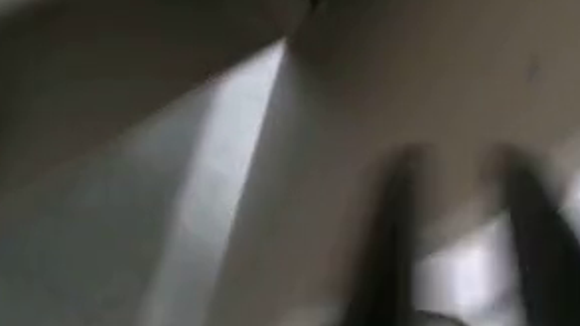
| the point at [108, 227] distance to camera | 720 millimeters |
| farther from camera (the point at [161, 152] vs the point at [0, 108]) | the point at [161, 152] |
| range delta the point at [241, 136] minus the point at [78, 213] | 120 millimeters |
| 3D dist the point at [78, 213] to the point at [2, 175] | 123 millimeters |
| sensor-to-point at [28, 325] distance | 657 millimeters |
| direct distance the point at [108, 227]–the point at [28, 325] | 120 millimeters |
| the point at [2, 175] camera range | 600 millimeters |
